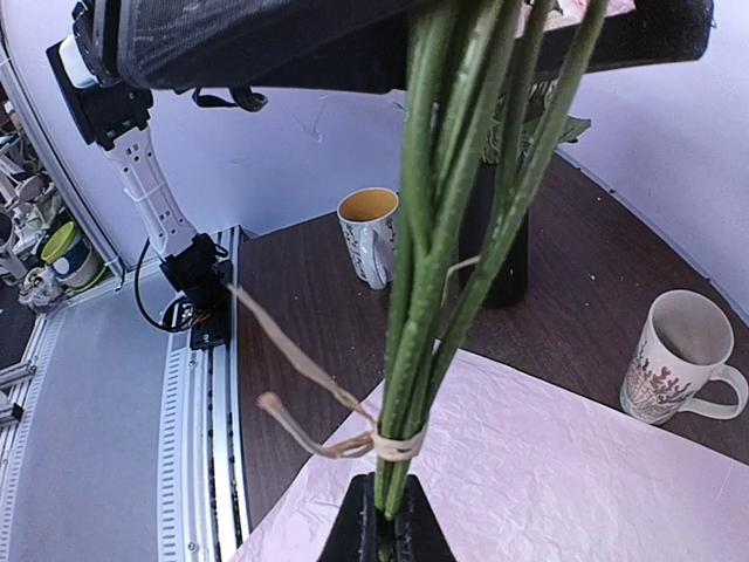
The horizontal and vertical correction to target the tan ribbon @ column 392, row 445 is 1 mm to the right and 27 mm up.
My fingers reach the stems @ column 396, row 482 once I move 2 mm to the right, 15 mm up and 9 mm back.
